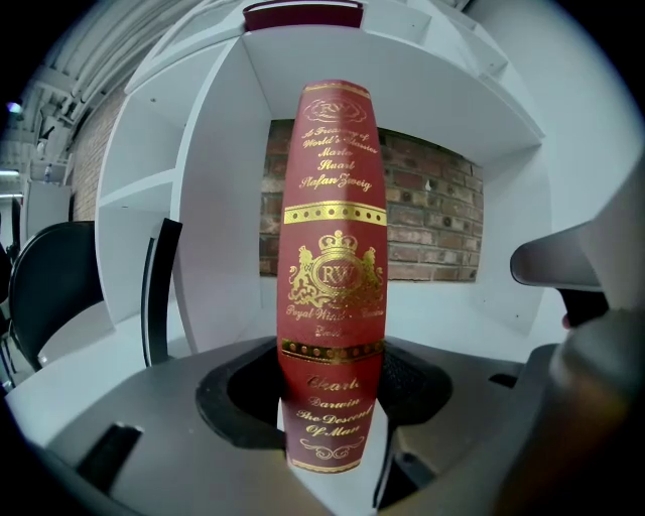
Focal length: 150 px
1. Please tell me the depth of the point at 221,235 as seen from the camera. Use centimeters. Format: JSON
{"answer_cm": 19.4}
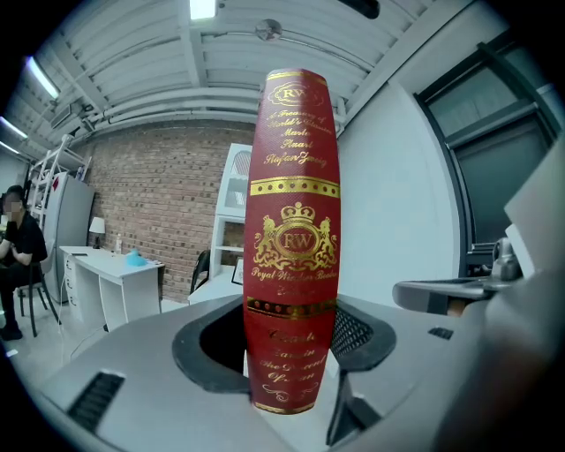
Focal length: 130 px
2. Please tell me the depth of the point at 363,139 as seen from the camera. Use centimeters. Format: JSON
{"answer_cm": 122.8}
